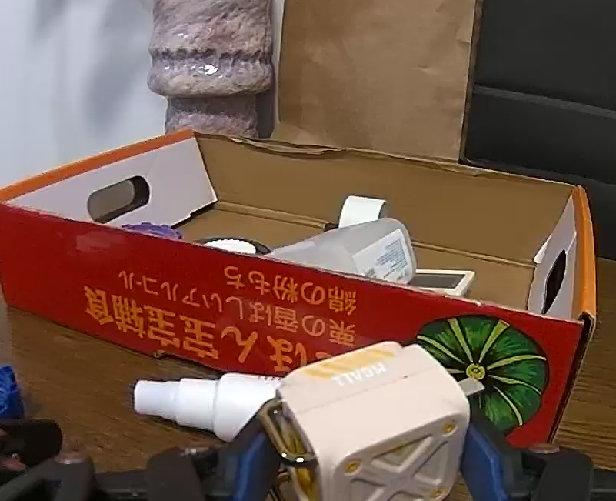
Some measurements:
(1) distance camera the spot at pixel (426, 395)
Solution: about 12.4 centimetres
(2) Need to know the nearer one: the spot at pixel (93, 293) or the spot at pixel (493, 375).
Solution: the spot at pixel (493, 375)
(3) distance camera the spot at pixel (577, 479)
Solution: about 7.9 centimetres
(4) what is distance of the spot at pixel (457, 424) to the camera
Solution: about 12.1 centimetres
